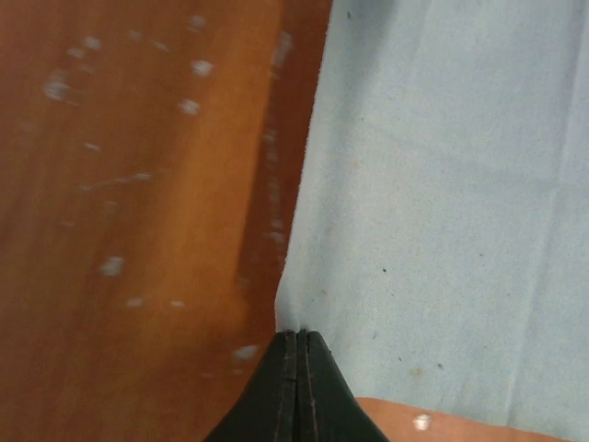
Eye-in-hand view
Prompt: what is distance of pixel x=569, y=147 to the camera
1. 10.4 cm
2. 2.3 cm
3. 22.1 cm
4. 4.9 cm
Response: 1

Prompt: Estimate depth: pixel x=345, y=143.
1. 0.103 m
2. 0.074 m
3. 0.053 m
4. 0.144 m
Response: 1

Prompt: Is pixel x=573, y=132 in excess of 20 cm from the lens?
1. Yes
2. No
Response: 2

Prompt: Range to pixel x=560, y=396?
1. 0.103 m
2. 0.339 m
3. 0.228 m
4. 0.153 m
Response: 1

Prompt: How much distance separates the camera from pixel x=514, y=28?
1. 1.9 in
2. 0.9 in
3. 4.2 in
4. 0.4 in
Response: 3

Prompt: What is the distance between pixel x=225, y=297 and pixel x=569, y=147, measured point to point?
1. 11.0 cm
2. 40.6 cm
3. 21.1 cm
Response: 1

